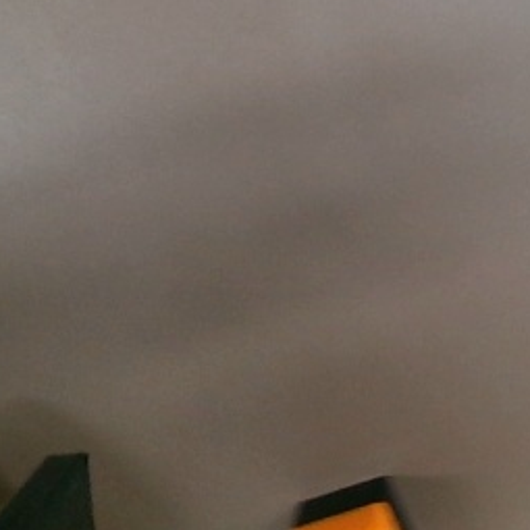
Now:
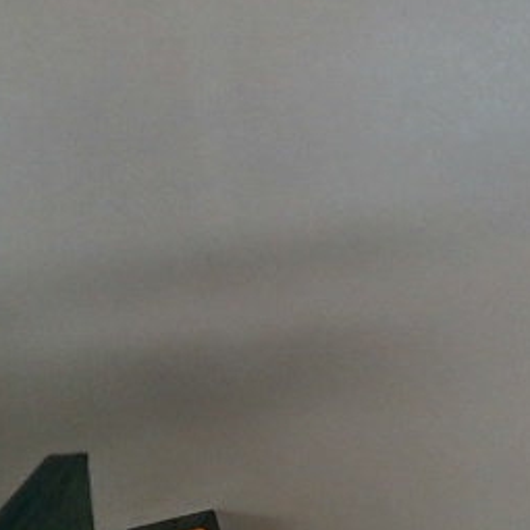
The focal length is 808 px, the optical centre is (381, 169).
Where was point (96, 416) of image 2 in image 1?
[248, 397]
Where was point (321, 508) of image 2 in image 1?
[499, 461]
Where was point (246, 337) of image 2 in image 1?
[394, 298]
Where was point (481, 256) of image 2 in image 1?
out of view
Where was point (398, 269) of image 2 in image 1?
out of view
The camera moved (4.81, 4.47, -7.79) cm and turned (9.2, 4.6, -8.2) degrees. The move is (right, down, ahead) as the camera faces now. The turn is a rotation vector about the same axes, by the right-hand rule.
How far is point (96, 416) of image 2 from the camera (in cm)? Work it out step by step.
Match in image 1: (248, 397)
Lens distortion: small
Without the rotation = (248, 397) rotated by (-9.2, -4.6, 8.2) degrees = (127, 522)
Parallax in y = 522 - 416 = 106 px
Pixels from centre = 522 - 169 = 353 px
Depth = (focal length * move down - pixels from centre * move ahead) / parallax = (808 * 4.47 - 353 * (-7.79)) / 106 = (3611.76 - (-2749.87)) / 106 = 6361.63 / 106 = 60.0 cm
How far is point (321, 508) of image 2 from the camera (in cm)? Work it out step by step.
Match in image 1: (499, 461)
Lens distortion: small
Without the rotation = (499, 461) rotated by (-9.2, -4.6, 8.2) degrees = (385, 626)
Parallax in y = 626 - 508 = 118 px
Pixels from centre = 626 - 169 = 457 px
Depth = (focal length * move down - pixels from centre * move ahead) / parallax = (808 * 4.47 - 457 * (-7.79)) / 118 = (3611.76 - (-3560.03)) / 118 = 7171.79 / 118 = 60.8 cm
